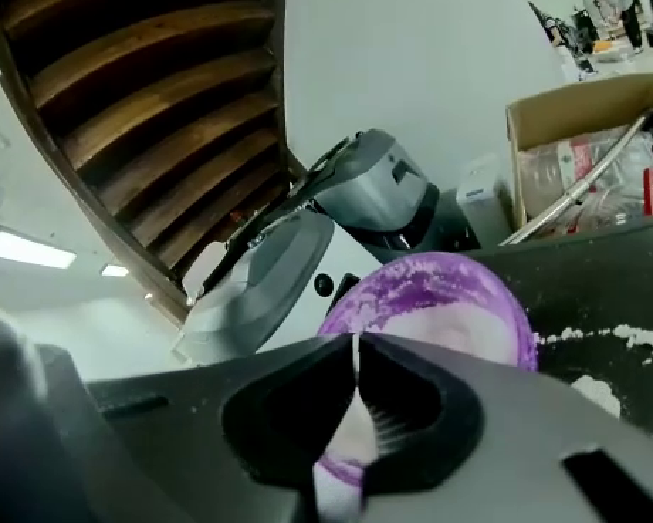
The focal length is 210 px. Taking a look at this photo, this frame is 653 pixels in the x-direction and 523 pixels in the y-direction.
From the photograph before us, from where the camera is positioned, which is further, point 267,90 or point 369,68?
point 267,90

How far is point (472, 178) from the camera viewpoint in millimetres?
708

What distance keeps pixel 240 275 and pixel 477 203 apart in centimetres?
80.9

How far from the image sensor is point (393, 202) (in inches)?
32.99

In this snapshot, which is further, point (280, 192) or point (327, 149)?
point (280, 192)

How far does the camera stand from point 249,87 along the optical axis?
102.2 centimetres

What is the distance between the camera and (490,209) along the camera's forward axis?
64.5 cm

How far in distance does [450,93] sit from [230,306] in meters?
1.185

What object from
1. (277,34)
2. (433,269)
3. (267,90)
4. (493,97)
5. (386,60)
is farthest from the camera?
(267,90)

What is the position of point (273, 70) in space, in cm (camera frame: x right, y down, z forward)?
(-37.2, -114.5, 100.0)

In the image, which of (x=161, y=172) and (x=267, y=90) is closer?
(x=161, y=172)

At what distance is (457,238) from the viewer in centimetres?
103.1

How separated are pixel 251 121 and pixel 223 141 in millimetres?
220

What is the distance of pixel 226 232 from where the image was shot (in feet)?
5.197

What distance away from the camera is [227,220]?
153.0 cm

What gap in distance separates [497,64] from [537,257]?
977mm

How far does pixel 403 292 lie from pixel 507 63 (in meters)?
1.119

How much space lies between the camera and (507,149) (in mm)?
743

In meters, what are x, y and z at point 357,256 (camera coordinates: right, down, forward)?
(0.084, -0.013, 0.591)

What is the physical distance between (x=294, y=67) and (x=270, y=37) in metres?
0.235

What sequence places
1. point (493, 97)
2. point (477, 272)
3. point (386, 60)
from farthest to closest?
point (386, 60), point (493, 97), point (477, 272)

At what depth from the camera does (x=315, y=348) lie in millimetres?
91

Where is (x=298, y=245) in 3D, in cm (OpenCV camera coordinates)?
(-6.4, -3.7, 49.0)
